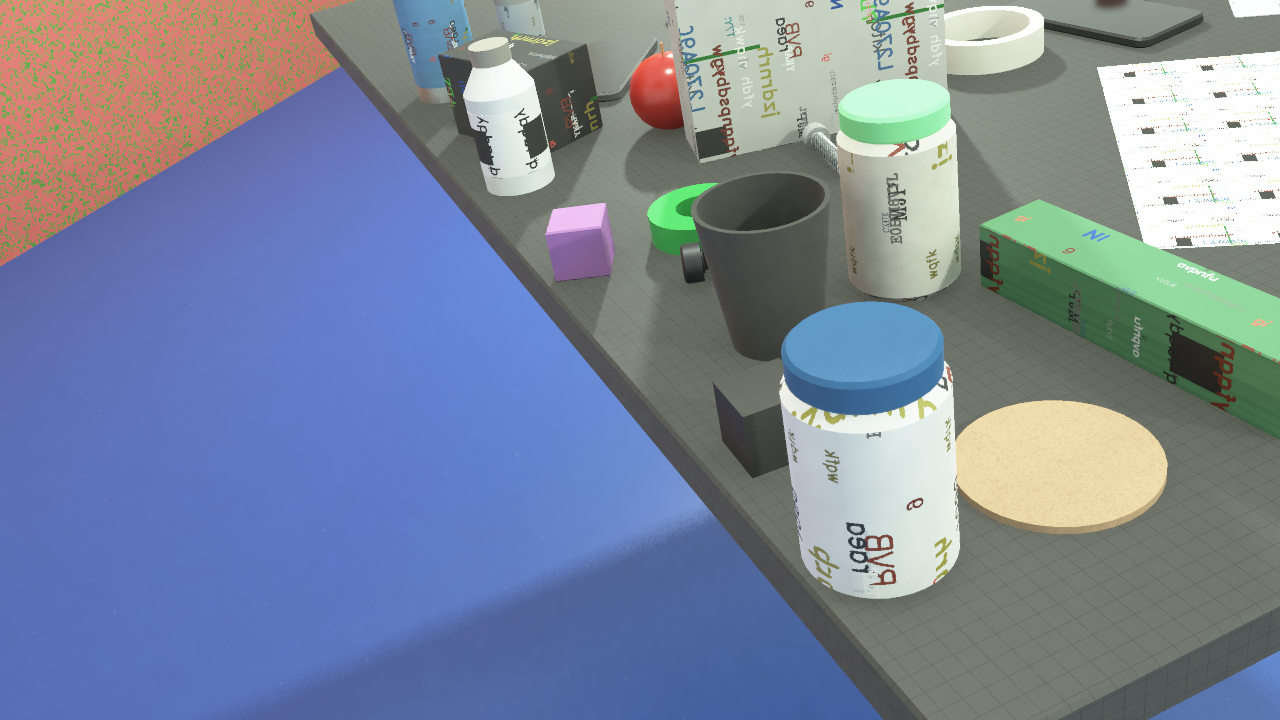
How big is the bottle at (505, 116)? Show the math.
Real size ~ 11.5 cm
Edge pixels: (486, 39), (524, 193)
Size in pixels = sqrt((524 - 486)**2 + (193 - 39)**2) = 159 px
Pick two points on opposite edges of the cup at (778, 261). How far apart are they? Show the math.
Real size ~ 6.3 cm
Edge pixels: (713, 282), (827, 246)
Size in pixels = sqrt((827 - 713)**2 + (282 - 246)**2) = 120 px
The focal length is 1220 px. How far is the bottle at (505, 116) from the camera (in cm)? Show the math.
Depth = focal length * real size / size in pixels = 1220 * 11.5 / 159 = 88.2 cm
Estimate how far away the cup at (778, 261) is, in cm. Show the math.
Depth = focal length * real size / size in pixels = 1220 * 6.3 / 120 = 64.0 cm
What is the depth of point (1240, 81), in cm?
87.9
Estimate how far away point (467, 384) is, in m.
2.021
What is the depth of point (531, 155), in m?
0.919
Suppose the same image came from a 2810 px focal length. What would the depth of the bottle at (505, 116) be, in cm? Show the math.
Depth = focal length * real size / size in pixels = 2810 * 11.5 / 159 = 203.2 cm
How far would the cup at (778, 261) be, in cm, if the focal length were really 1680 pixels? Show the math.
Depth = focal length * real size / size in pixels = 1680 * 6.3 / 120 = 88.2 cm
